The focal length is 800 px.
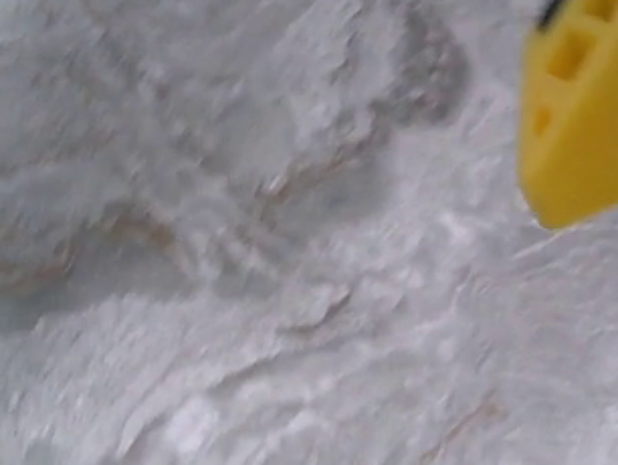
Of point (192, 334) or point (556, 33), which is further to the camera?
point (192, 334)

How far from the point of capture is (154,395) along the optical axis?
0.295m

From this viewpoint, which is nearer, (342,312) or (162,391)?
(162,391)

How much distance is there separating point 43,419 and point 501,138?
0.288 meters

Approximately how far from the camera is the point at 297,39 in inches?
17.29

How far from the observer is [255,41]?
42.7 centimetres

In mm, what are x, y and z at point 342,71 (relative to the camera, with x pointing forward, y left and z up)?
(437, -19, 87)

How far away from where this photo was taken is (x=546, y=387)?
1.164 feet

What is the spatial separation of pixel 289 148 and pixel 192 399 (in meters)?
0.140

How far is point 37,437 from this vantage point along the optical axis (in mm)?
274

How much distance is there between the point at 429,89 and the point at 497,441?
211 millimetres

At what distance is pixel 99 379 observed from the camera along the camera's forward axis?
0.961ft

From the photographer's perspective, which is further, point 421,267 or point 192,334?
point 421,267

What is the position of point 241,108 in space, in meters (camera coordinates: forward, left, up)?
(0.395, 0.032, 0.060)

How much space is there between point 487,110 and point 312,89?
110 millimetres

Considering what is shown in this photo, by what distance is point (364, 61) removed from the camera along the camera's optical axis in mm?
448

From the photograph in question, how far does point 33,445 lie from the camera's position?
0.893ft

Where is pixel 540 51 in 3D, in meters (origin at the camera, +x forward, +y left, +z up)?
(0.154, -0.046, 0.036)

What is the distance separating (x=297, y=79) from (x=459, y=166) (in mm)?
97

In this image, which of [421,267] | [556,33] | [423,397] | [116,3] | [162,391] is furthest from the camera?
[116,3]

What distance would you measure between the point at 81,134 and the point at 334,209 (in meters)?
0.114

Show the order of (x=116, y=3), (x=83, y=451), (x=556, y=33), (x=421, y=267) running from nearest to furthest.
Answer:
(x=556, y=33) → (x=83, y=451) → (x=421, y=267) → (x=116, y=3)

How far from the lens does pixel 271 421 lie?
0.994 feet
